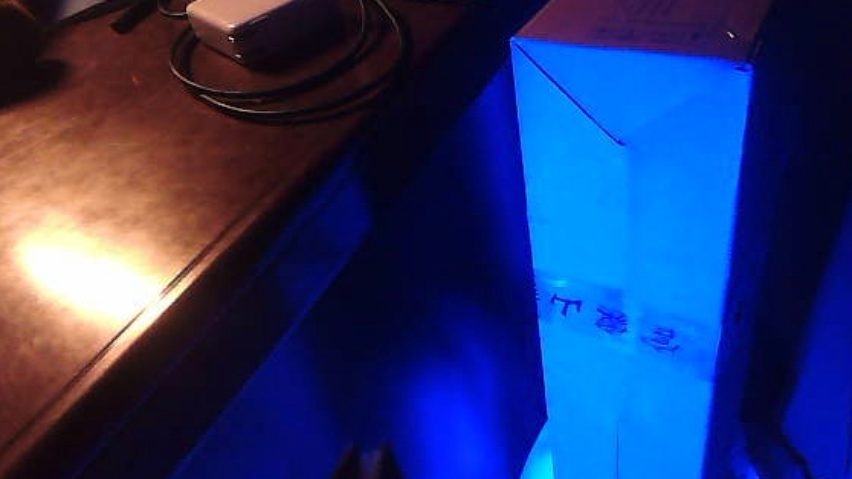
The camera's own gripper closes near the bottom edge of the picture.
Q: Relative to my fingertips, how far to the side is the box at x=634, y=67, in cm? A rough figure will do. Return JSON. Use signs: + is left.
A: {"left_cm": -9}
Q: Compute the depth of the box at x=634, y=67 in camera coordinates. Answer in cm. A rough figure will do. Return JSON.
A: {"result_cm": 32}
